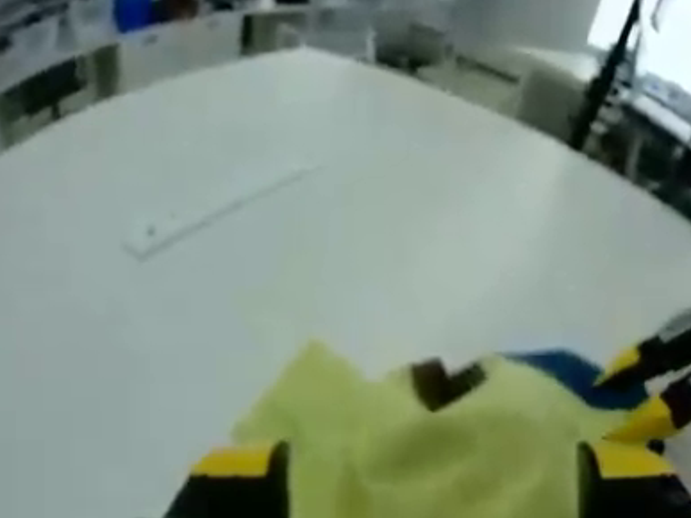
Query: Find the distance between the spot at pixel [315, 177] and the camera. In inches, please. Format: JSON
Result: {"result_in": 18.4}
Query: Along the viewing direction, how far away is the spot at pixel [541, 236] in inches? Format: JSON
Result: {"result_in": 16.4}
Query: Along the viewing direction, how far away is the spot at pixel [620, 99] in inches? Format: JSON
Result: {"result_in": 23.1}
